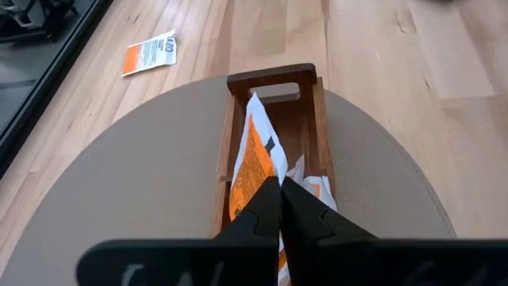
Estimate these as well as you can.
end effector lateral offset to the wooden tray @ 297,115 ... Right 2.6 cm
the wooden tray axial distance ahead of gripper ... 12.7 cm
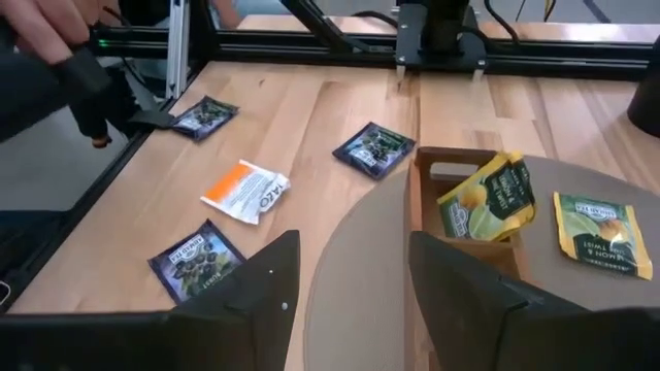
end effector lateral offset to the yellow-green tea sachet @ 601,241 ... Right 22.6 cm
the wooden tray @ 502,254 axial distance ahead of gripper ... 11.8 cm
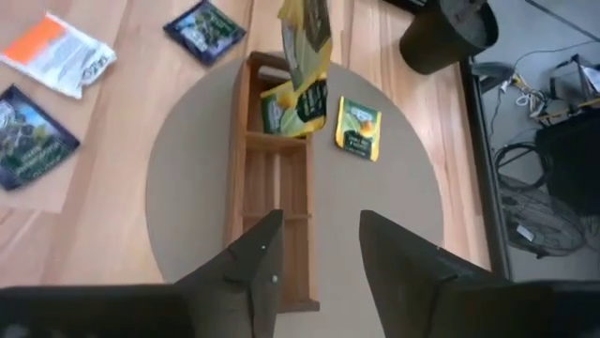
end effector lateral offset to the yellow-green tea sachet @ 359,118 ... Right 7.3 cm
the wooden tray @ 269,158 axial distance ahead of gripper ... 22.8 cm
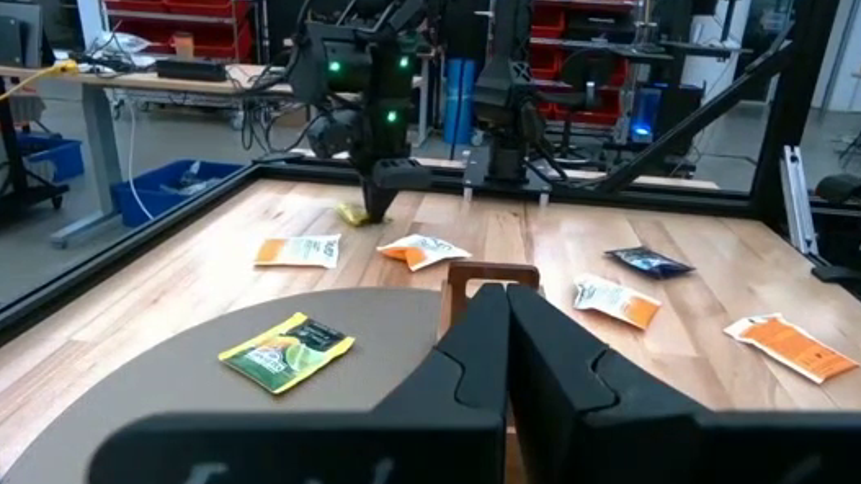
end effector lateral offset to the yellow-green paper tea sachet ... Left 13.3 cm
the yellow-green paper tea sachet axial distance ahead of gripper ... 24.3 cm
